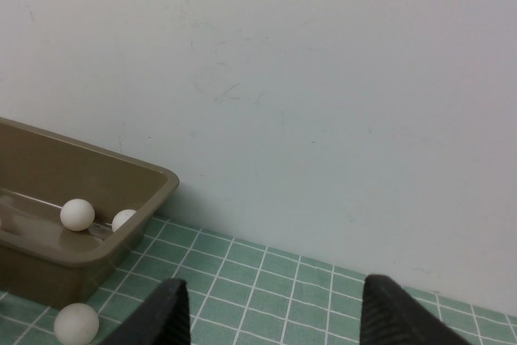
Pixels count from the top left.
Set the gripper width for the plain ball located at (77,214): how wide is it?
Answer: 0.040 meters
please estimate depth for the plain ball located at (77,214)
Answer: 0.623 meters
